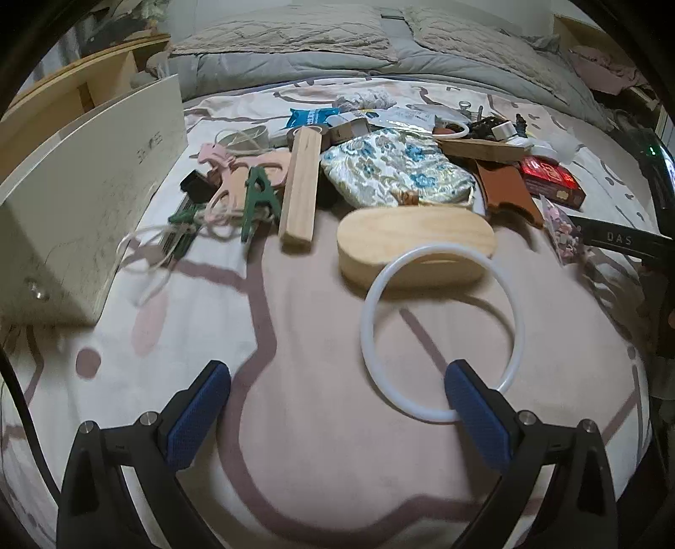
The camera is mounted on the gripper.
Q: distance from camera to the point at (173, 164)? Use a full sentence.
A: The distance from the camera to the point at (173, 164) is 25.1cm.
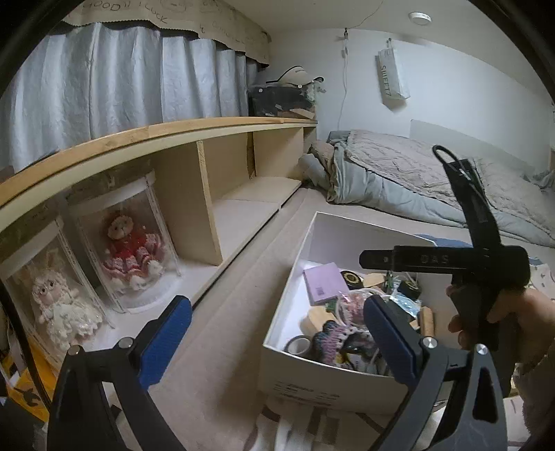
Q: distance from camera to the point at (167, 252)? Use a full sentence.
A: The distance from the camera to the point at (167, 252) is 35.0cm.
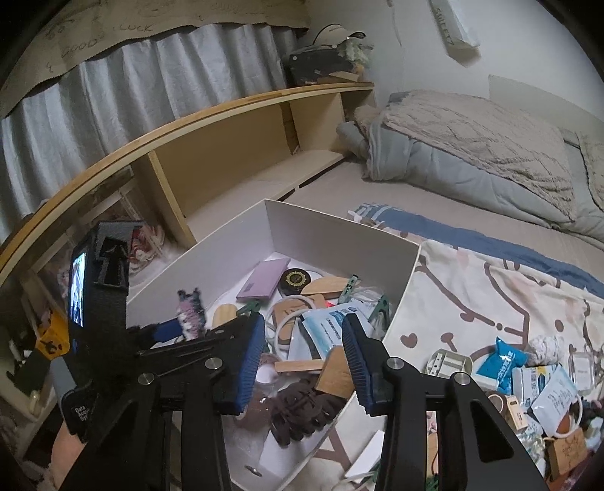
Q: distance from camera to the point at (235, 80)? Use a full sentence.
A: The distance from the camera to the point at (235, 80) is 65.3cm.
